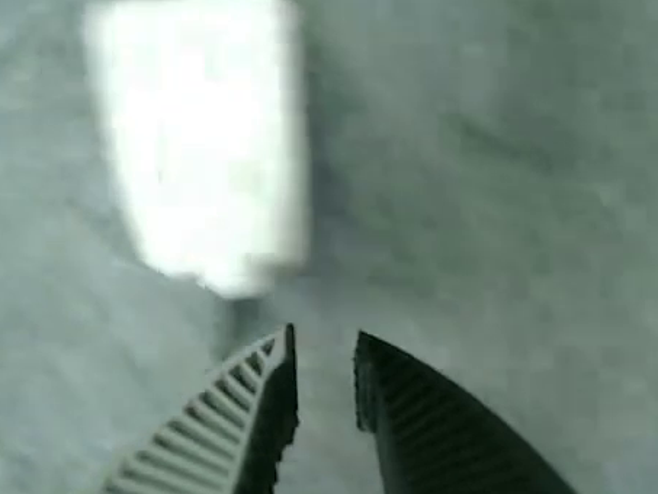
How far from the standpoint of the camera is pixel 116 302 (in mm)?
143

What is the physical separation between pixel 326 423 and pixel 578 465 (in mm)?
64

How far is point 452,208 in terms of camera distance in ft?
0.47

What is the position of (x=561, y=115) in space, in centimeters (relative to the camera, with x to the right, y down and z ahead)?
(5.0, -2.8, 13.9)

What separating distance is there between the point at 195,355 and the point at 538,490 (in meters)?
0.09

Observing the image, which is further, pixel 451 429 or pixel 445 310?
pixel 445 310

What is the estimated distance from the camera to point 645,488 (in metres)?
0.16

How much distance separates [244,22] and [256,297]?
2.36 inches

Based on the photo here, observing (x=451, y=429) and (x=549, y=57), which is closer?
(x=451, y=429)

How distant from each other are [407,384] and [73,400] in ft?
0.26

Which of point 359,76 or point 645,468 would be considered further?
point 645,468

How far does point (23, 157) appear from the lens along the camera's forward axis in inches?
5.26

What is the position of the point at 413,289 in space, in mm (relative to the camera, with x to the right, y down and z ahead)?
(19, 10, 146)

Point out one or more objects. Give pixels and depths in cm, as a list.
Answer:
- blurry white block [201, 135]: 11.3 cm

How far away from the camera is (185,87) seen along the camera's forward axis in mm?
112

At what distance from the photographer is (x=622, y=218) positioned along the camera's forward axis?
146 mm

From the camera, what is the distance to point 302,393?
151 mm

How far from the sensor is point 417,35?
133 millimetres
